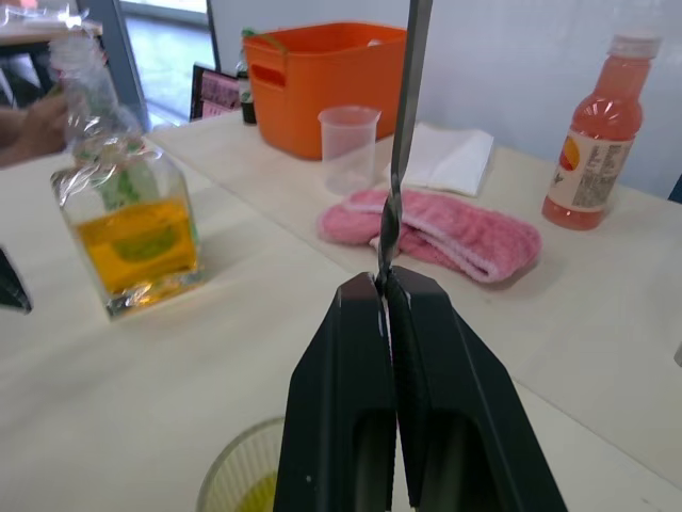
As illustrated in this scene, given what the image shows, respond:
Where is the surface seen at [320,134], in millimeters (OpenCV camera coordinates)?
(-29, -163, 586)

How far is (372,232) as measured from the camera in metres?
0.421

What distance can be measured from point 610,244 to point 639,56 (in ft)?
0.608

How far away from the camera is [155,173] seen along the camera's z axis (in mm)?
318

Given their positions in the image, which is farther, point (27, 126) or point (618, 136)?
point (27, 126)

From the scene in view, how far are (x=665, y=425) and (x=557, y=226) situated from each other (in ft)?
0.816

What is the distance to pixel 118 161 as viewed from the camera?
31.0 cm

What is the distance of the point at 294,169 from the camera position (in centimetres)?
59.0

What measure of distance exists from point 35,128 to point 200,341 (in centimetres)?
76.2

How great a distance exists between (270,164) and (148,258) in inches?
11.61

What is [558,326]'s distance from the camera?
35.0cm

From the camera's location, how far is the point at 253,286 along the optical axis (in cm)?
38.9

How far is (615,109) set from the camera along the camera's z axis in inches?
15.87

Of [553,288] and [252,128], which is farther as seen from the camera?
[252,128]

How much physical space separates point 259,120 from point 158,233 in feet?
1.170

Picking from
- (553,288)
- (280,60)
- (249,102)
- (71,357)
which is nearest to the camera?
(71,357)

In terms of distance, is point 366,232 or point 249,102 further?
point 249,102

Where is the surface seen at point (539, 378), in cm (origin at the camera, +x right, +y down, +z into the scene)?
(14.7, 9.3, 30.9)

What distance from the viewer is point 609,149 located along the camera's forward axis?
1.371 feet

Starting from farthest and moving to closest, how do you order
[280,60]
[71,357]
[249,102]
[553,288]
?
[249,102] → [280,60] → [553,288] → [71,357]

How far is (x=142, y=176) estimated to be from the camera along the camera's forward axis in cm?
31.6

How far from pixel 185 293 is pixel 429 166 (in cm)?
37.0

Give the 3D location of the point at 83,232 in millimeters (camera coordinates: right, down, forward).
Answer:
(-189, -15, 307)
